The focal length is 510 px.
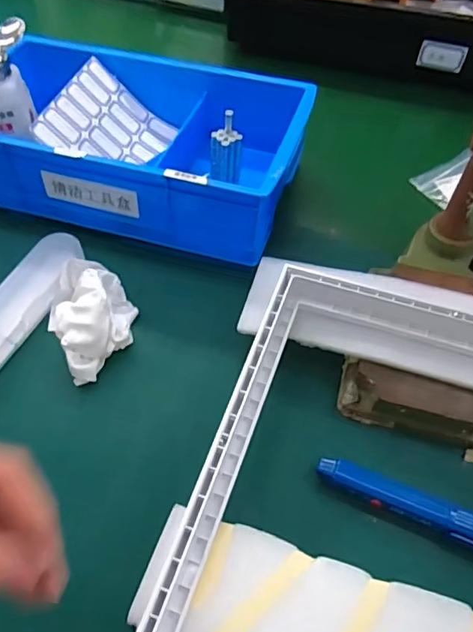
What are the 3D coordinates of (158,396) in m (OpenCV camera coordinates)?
(-0.068, 0.070, 0.429)

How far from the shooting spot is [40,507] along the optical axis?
0.711 feet

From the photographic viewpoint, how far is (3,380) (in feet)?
1.442

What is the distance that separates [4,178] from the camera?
19.82 inches

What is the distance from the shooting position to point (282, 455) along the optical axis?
402 millimetres

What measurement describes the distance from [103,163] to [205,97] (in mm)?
178

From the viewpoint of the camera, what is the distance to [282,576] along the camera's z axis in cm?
31.7

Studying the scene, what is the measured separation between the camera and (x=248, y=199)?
0.443 m

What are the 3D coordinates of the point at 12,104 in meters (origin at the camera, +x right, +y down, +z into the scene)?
(-0.218, -0.203, 0.498)

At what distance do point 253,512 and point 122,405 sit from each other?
0.460 feet

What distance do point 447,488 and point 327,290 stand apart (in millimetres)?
179

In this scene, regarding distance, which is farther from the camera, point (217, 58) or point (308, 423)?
point (217, 58)

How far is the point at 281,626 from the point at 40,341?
0.312 m

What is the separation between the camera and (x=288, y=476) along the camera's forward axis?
393 millimetres

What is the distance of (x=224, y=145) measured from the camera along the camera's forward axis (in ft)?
1.704

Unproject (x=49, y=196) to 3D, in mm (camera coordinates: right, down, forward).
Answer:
(-187, -117, 506)

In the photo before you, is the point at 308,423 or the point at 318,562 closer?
the point at 318,562

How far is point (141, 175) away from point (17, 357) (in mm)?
200

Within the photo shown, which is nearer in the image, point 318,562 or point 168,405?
point 318,562

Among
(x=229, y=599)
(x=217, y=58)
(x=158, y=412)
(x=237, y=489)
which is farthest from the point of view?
(x=217, y=58)

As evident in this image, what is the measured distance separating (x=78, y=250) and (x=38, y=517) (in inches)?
12.79

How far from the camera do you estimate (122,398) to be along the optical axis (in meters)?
0.427

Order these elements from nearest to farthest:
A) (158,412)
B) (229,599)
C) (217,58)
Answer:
(229,599), (158,412), (217,58)
